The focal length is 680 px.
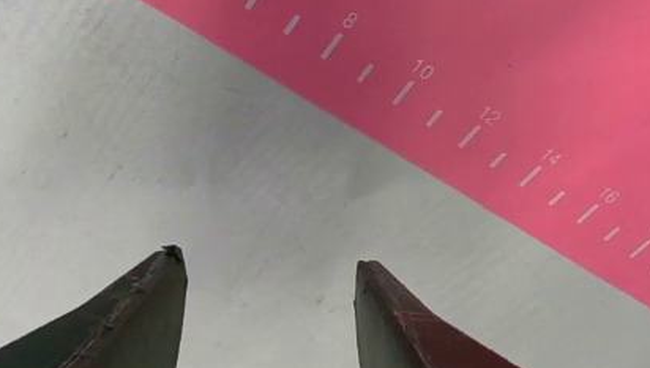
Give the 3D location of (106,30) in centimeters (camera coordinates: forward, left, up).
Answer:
(14.4, 4.7, 3.3)

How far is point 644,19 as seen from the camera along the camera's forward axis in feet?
0.475

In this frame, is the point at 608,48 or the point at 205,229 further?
the point at 205,229

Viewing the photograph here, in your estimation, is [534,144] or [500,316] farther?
[500,316]

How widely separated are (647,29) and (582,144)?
0.029 meters

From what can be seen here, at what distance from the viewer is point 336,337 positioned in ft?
0.638

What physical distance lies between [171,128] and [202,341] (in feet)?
0.228

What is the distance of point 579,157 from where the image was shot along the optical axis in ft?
0.534

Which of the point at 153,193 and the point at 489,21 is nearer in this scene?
the point at 489,21

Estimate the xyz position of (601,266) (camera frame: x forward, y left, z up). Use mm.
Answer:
(181, -72, -21)

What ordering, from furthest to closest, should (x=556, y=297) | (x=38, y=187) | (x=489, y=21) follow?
1. (x=556, y=297)
2. (x=38, y=187)
3. (x=489, y=21)

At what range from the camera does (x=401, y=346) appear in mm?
94

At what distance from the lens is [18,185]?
0.165 meters

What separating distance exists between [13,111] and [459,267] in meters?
0.117

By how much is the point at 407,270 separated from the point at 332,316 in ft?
0.085

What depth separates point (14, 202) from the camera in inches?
6.61

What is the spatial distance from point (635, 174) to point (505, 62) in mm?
45

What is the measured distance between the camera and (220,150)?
161 millimetres

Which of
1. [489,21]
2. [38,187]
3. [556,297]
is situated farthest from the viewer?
[556,297]

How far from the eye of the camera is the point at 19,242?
17.5 centimetres

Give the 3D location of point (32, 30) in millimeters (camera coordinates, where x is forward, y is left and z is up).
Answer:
(144, 63, 33)

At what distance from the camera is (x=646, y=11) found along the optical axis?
0.472 feet

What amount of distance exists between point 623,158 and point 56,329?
13.0cm
